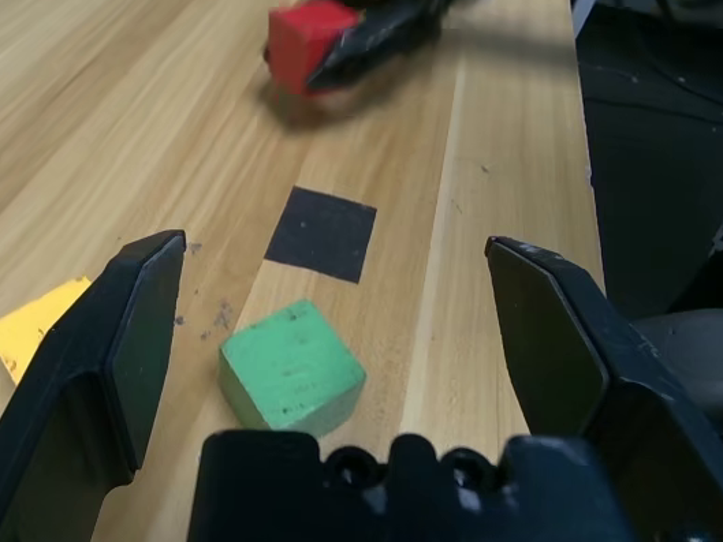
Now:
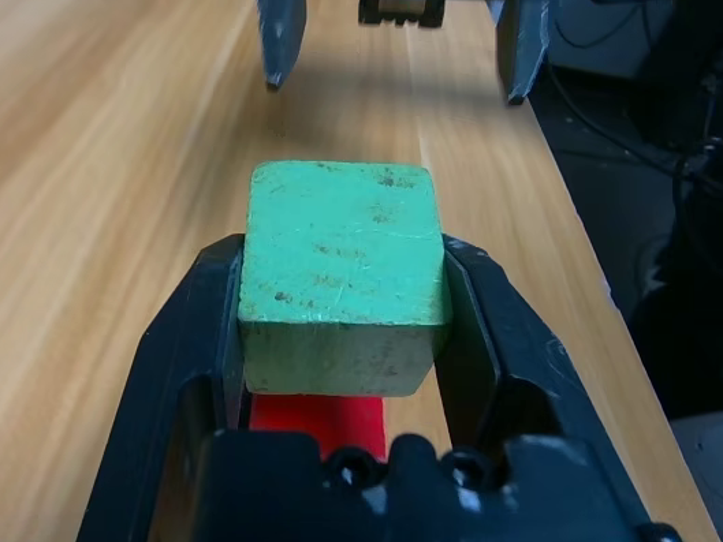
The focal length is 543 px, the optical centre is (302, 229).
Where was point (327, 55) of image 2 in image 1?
out of view
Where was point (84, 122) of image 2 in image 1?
[194, 21]
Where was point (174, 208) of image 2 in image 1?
[255, 84]
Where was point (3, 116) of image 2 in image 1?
[137, 13]
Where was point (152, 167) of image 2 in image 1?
[242, 56]
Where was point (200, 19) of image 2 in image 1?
out of view
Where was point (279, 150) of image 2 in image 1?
hidden
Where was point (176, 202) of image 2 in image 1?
[257, 81]
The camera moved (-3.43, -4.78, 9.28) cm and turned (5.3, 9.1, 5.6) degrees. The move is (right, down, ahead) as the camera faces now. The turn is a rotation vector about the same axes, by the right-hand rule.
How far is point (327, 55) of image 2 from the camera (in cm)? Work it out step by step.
In image 1: out of view, so can't triangulate
Estimated depth: about 43.3 cm
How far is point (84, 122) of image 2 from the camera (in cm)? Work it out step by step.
In image 1: (194, 21)
Lens distortion: small
With the camera's turn undone = (194, 21) rotated by (-5.3, -9.1, -5.6) degrees = (87, 84)
Disparity in y = 84 - 122 = -38 px
Pixels from centre = 84 - 229 = -145 px
Depth = (focal length * move down - pixels from centre * move ahead) / disparity = (543 * (-4.78) - (-145) * 9.28) / (-38) = (-2595.54 - (-1345.6)) / (-38) = -1249.94 / (-38) = 32.9 cm
